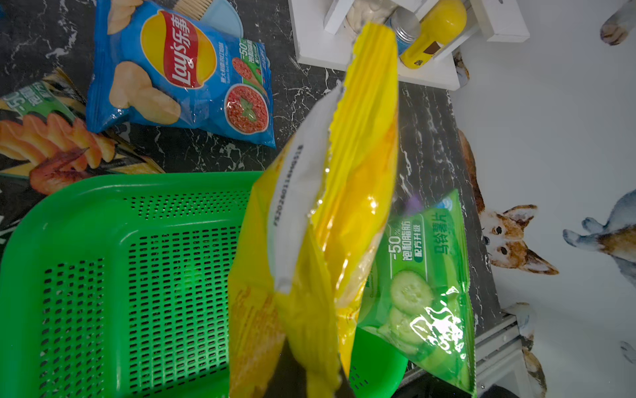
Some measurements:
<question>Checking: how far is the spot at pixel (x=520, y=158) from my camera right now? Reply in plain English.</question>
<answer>51.5 cm.</answer>
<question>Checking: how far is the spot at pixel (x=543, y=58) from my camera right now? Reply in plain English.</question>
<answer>46.9 cm.</answer>
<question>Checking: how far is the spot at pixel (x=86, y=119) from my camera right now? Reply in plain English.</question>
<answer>23.2 cm.</answer>
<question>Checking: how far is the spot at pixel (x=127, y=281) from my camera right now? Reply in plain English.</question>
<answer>26.0 cm.</answer>
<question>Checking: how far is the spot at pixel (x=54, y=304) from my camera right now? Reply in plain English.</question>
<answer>19.2 cm.</answer>
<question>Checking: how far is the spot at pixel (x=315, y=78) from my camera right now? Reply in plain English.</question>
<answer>42.9 cm.</answer>
